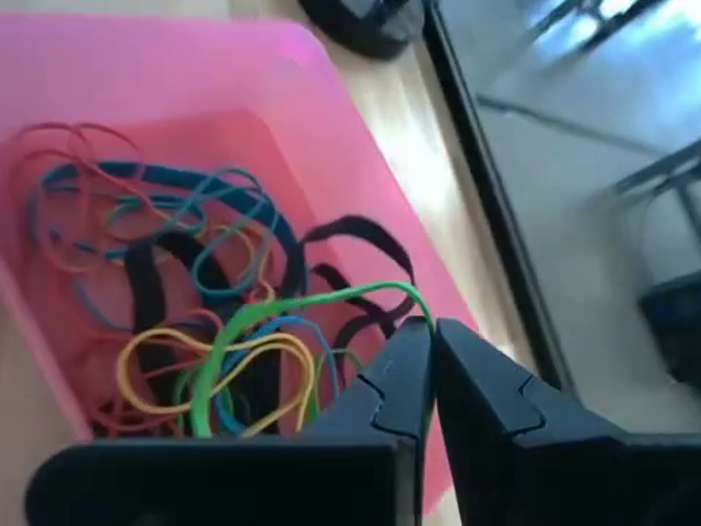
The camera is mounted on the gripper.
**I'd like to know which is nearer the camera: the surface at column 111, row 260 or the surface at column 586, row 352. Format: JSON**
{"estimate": "surface at column 111, row 260"}

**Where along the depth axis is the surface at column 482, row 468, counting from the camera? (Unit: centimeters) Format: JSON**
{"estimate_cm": 7.1}

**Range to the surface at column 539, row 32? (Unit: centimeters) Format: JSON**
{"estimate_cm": 297.0}

